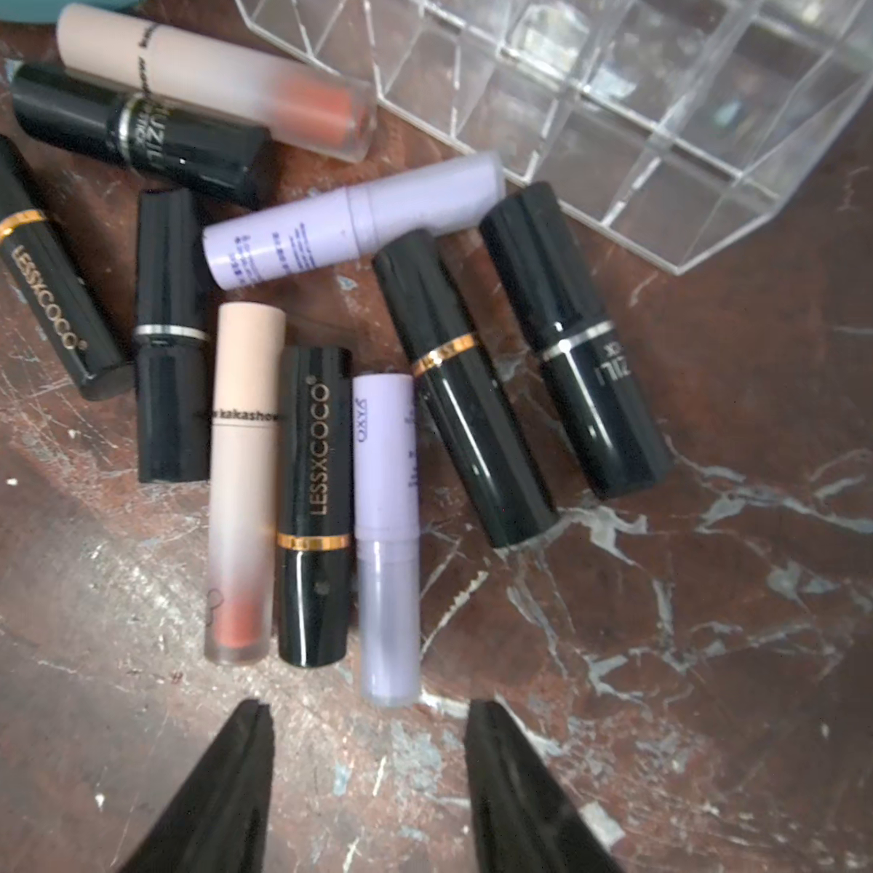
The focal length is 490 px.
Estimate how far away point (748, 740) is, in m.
0.13
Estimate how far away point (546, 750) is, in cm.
13.8
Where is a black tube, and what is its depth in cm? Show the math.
Position in the image: (314, 506)
Edges: (279, 506), (352, 508)
Span in pixels = √((352 - 279)² + (508 - 506)²) = 73 px
Real span ≈ 2.0 cm
Distance from the camera = focal length × real span / span in pixels = 490 × 2.0 / 73 = 13.4 cm
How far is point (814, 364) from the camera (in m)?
0.13
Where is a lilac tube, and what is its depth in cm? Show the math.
Position in the image: (387, 544)
Edges: (356, 541), (419, 539)
Span in pixels = √((419 - 356)² + (541 - 539)²) = 63 px
Real span ≈ 1.7 cm
Distance from the camera = focal length × real span / span in pixels = 490 × 1.7 / 63 = 13.2 cm
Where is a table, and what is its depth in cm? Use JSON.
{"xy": [818, 529], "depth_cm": 13.0}
